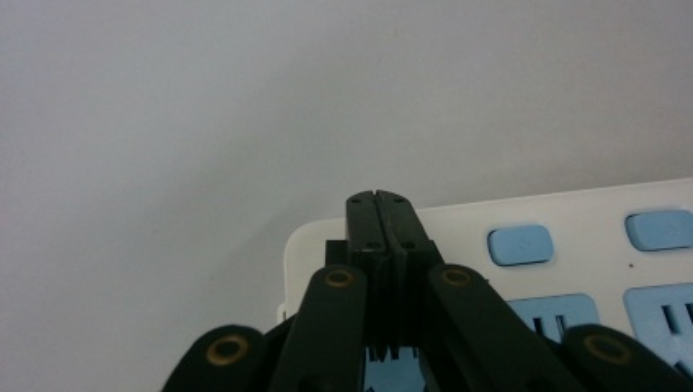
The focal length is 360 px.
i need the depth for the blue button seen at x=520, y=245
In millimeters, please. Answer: 111
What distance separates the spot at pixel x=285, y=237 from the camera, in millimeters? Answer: 150
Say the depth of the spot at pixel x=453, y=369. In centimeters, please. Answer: 6
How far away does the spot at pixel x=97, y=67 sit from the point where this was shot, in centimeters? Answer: 19
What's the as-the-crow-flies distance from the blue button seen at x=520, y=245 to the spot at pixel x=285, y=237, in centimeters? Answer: 9
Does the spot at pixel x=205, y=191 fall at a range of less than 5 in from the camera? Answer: No
